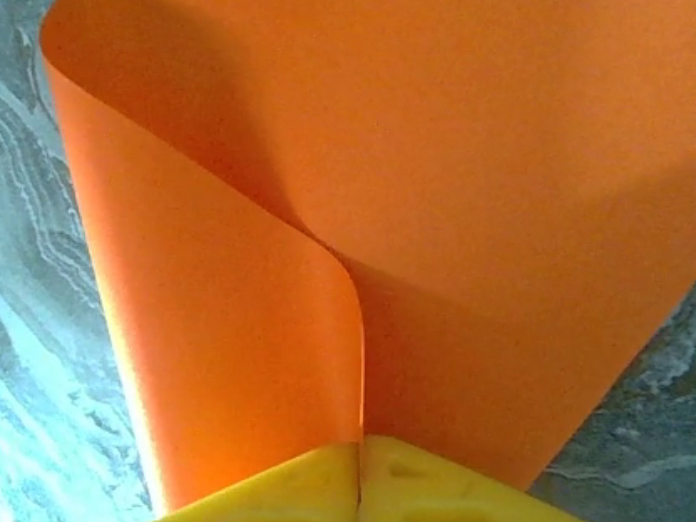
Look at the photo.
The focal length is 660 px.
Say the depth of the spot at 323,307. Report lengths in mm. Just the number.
97
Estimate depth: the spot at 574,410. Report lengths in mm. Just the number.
88
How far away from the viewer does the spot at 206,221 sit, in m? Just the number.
0.101
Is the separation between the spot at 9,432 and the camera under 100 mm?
no
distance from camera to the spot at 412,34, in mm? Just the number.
86
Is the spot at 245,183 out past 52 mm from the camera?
yes
